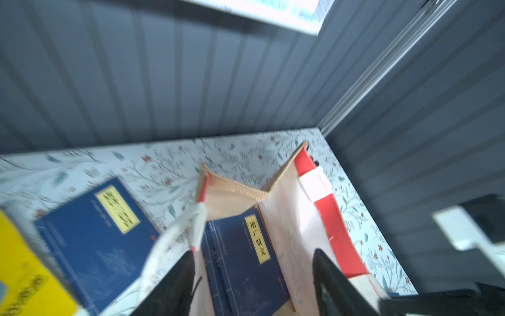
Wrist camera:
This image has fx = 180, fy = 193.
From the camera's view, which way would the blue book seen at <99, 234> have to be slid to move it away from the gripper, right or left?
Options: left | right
left
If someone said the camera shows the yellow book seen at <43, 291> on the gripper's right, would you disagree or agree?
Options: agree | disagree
disagree
